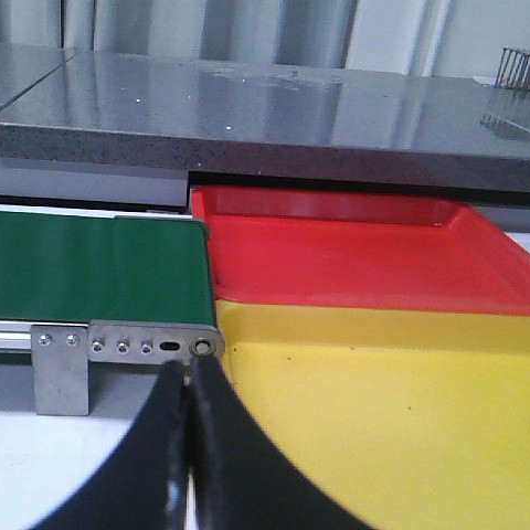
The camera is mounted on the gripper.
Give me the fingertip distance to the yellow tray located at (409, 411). 0.299 metres
